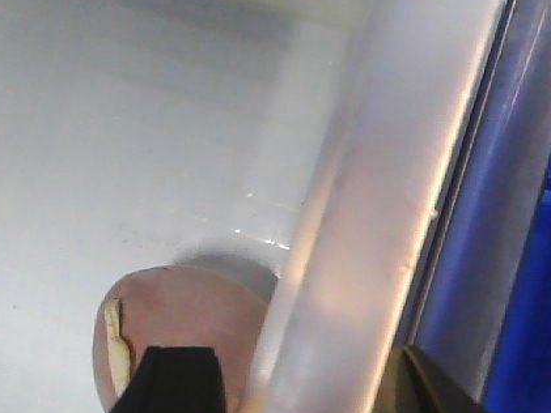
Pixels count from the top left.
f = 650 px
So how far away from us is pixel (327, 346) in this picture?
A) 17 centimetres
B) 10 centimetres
B
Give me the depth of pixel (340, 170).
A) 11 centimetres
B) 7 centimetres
A
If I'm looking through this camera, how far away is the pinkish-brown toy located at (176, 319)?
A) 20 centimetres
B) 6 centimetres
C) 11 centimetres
A
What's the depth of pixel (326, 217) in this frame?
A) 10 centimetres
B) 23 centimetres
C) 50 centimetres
A
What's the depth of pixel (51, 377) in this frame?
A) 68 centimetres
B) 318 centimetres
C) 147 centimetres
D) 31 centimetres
D
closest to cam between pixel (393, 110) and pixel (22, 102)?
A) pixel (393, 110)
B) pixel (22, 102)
A
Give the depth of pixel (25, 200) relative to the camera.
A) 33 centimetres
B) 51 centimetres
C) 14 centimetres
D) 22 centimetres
A
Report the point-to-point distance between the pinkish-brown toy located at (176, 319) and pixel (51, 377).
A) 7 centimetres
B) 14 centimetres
B
